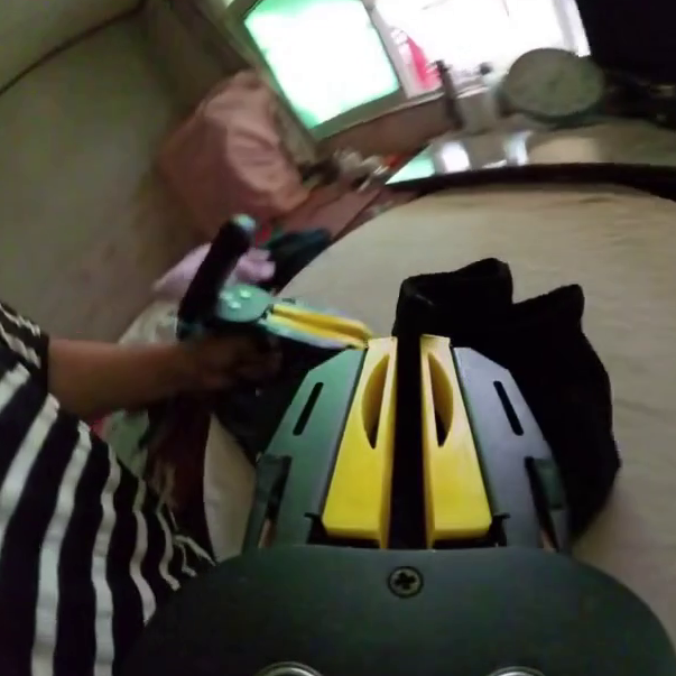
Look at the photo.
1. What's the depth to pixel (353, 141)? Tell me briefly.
The image puts pixel (353, 141) at a depth of 160 centimeters.
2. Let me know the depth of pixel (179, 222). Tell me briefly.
The depth of pixel (179, 222) is 230 centimeters.
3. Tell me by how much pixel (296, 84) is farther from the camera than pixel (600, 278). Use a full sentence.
The difference in camera distance, pixel (296, 84) minus pixel (600, 278), is 131 centimeters.
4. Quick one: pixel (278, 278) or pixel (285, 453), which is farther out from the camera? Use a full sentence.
Out of pixel (285, 453) and pixel (278, 278), the one further from the camera is pixel (278, 278).
